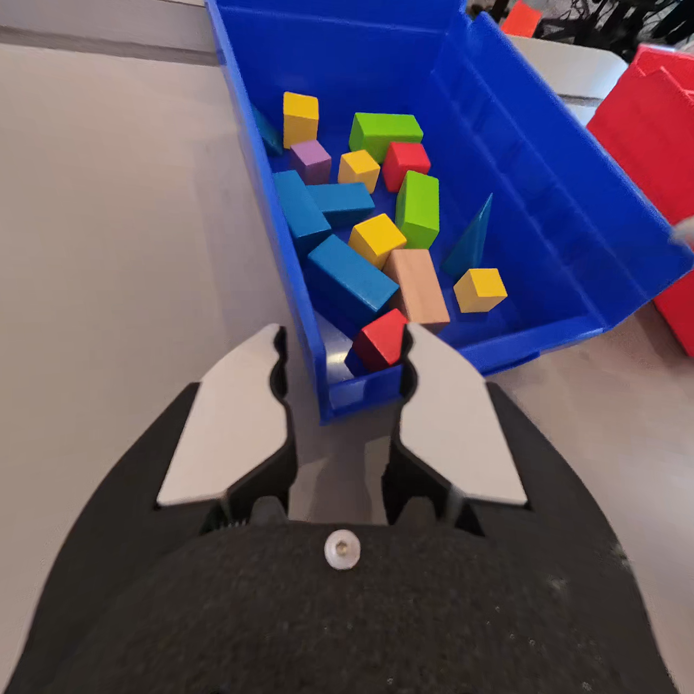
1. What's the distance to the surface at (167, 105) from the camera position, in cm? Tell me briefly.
The camera sees the surface at (167, 105) at a depth of 26.6 cm.
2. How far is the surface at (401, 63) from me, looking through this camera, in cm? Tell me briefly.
Relative to the camera, the surface at (401, 63) sits at a depth of 26.6 cm.
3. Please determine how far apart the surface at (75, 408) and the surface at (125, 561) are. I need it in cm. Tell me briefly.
The estimated distance from the surface at (125, 561) to the surface at (75, 408) is 15.7 cm.
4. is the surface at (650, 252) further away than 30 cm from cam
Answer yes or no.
no
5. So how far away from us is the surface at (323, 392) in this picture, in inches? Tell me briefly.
From the viewpoint of this photo, the surface at (323, 392) is 4.9 in away.
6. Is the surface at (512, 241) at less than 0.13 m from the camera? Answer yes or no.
no
